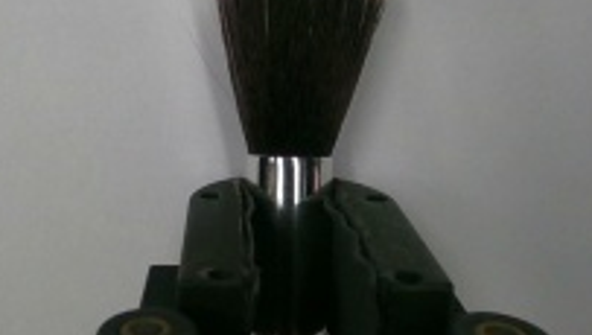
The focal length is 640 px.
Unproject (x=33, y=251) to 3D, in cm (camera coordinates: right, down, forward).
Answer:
(-4.6, 1.5, 10.6)

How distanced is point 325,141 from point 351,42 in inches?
0.55

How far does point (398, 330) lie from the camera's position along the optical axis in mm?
70

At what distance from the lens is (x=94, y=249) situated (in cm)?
10.7

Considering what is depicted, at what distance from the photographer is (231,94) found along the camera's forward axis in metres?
0.11

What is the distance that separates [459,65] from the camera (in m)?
0.11

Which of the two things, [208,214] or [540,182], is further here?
[540,182]

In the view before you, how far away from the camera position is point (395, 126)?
11.2 centimetres

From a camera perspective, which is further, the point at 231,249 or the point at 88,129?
the point at 88,129

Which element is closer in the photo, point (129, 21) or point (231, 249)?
point (231, 249)

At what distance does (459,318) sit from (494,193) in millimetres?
47

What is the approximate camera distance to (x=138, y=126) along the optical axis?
107mm

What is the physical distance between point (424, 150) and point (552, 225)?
26mm

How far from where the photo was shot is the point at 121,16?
0.349 ft

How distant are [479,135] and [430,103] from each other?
0.034 ft

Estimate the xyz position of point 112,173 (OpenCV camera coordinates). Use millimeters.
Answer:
(-32, 1, 107)

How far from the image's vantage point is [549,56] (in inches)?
4.49

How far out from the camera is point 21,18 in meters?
0.10

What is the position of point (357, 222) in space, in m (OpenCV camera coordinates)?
(0.008, 0.007, 0.083)

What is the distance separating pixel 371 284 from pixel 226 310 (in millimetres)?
16

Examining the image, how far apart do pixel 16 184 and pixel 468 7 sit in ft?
0.27
